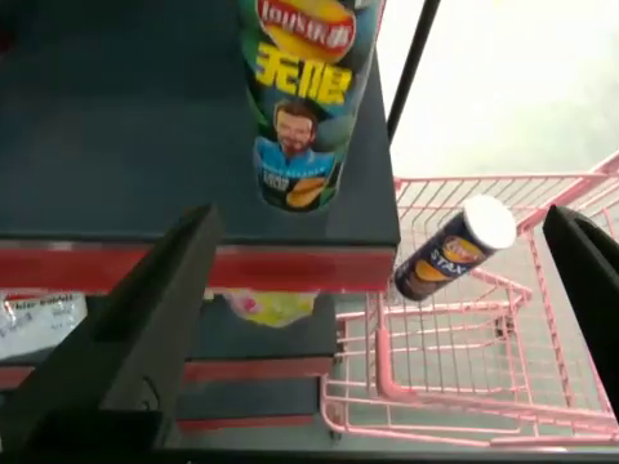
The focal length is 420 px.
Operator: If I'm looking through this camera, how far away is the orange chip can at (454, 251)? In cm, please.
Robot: 50.6
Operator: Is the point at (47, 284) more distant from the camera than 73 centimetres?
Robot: No.
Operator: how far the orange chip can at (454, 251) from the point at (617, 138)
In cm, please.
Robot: 174.7
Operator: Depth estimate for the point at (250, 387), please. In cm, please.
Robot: 102.8
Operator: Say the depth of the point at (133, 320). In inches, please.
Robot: 3.3
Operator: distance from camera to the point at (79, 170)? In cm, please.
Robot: 32.8
